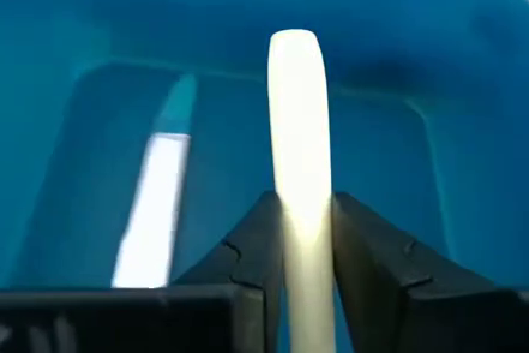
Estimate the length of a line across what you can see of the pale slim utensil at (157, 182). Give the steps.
Actual size ~ 1.8 cm
Edge pixels: (138, 180), (183, 187)
Apparent size = sqrt((183 - 138)**2 + (187 - 180)**2) = 46 px
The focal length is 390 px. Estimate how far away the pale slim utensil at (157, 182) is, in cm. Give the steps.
Distance = focal length * actual size / apparent size = 390 * 1.8 / 46 = 15.3 cm
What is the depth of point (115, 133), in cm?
16.4
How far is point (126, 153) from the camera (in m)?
0.16
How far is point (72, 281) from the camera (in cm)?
13.6
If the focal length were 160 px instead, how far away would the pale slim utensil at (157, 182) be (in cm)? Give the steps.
Distance = focal length * actual size / apparent size = 160 * 1.8 / 46 = 6.3 cm
